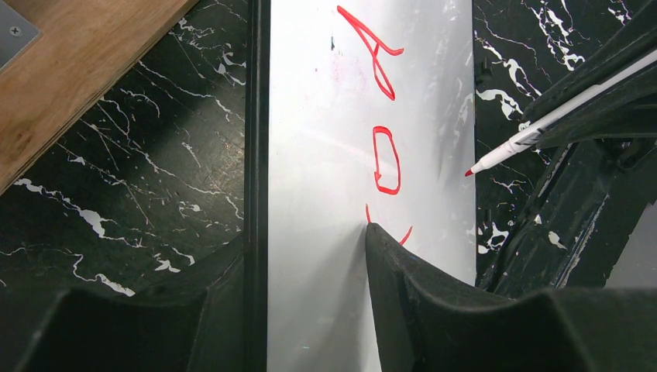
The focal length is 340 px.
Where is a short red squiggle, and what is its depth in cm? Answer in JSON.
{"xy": [380, 129], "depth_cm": 16.0}
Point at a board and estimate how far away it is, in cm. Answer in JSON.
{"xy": [99, 32], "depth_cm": 28.0}
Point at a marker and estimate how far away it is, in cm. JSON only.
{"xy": [523, 139], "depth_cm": 18.0}
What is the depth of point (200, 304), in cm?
6.4
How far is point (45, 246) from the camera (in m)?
0.273
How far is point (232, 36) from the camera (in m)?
0.312
